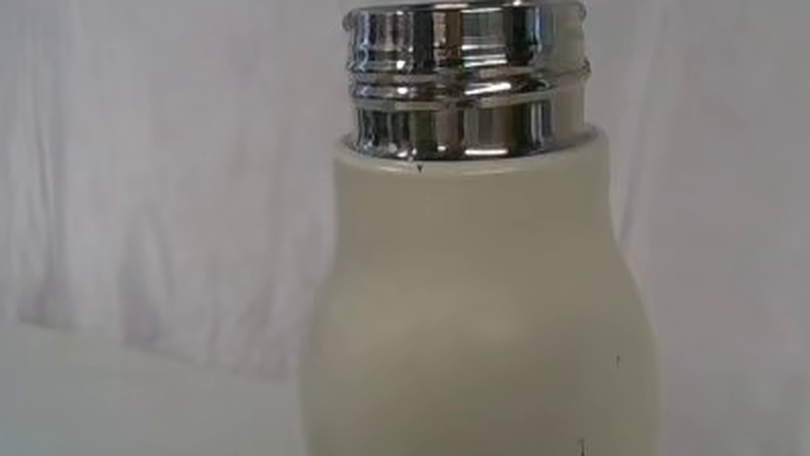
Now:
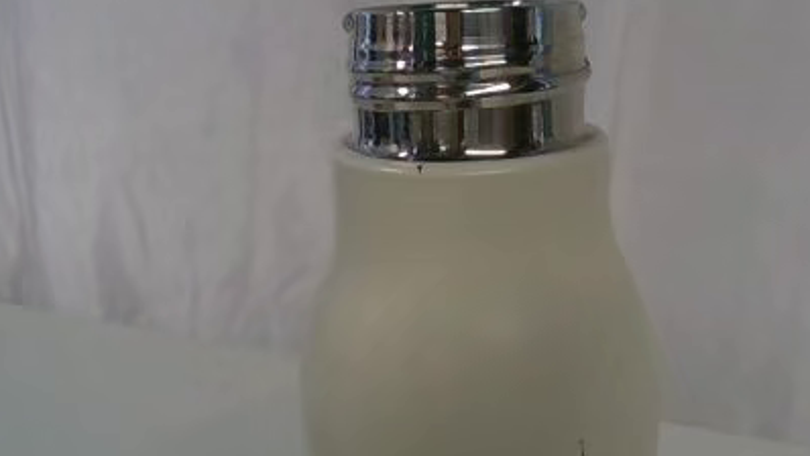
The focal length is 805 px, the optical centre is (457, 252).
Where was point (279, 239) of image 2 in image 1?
[302, 274]
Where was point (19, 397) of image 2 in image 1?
[45, 421]
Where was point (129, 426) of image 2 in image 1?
[152, 455]
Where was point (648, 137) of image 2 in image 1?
[666, 193]
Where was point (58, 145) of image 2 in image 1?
[90, 173]
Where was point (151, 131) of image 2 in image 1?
[182, 164]
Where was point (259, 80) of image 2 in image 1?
[289, 120]
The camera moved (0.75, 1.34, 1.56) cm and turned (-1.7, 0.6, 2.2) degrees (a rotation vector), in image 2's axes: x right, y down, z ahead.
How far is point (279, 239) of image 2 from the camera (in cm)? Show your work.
Match in image 1: (302, 274)
Lens distortion: small
Without the rotation = (302, 274) rotated by (1.7, -0.6, -2.2) degrees = (294, 256)
Parallax in y = 256 - 239 = 17 px
Pixels from centre = 256 - 252 = 4 px
Depth = (focal length · move down - pixels from centre · move ahead) / parallax = (805 · 1.34 - 4 · 1.56) / 17 = (1078.7 - 6.24) / 17 = 1072.46 / 17 = 63.1 cm
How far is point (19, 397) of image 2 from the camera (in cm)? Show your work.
Match in image 1: (45, 421)
Lens distortion: small
Without the rotation = (45, 421) rotated by (1.7, -0.6, -2.2) degrees = (43, 413)
Parallax in x = 43 - 19 = 24 px
Pixels from centre = 43 - 457 = -414 px
Depth = (focal length · move right - pixels from centre · move ahead) / parallax = (805 · 0.75 - (-414) · 1.56) / 24 = (603.75 - (-645.84)) / 24 = 1249.59 / 24 = 52.1 cm
